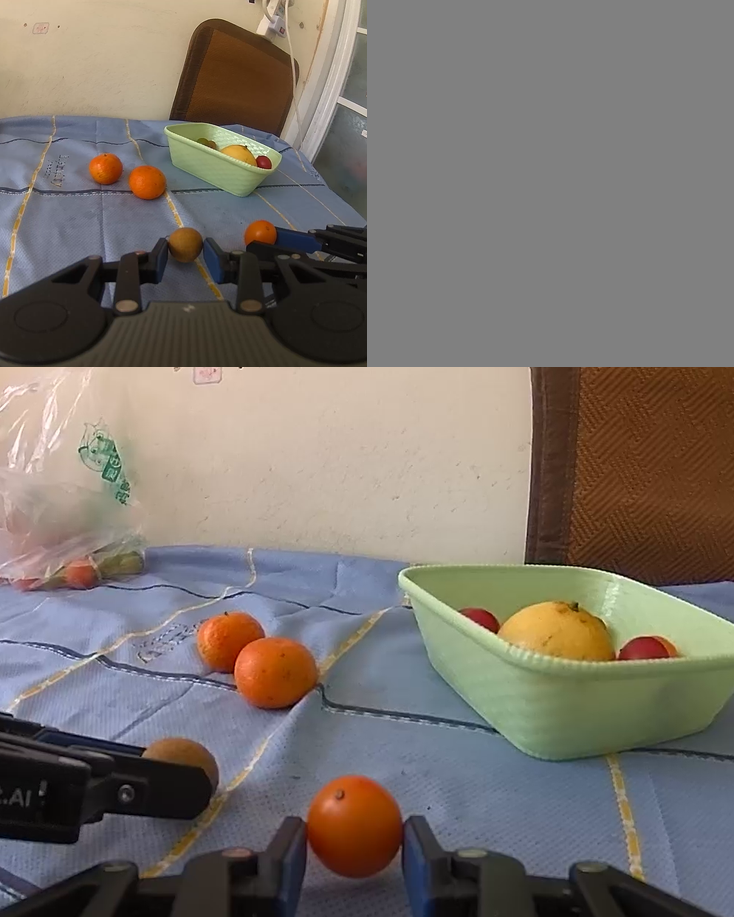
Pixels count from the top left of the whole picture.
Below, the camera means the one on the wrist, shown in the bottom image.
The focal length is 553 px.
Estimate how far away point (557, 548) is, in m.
0.44
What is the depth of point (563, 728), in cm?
22.1
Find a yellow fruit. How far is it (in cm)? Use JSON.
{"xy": [558, 629], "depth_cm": 23.1}
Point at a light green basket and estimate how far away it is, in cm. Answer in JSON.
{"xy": [586, 709], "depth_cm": 21.2}
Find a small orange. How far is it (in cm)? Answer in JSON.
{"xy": [355, 825], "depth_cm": 13.8}
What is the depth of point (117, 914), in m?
0.07
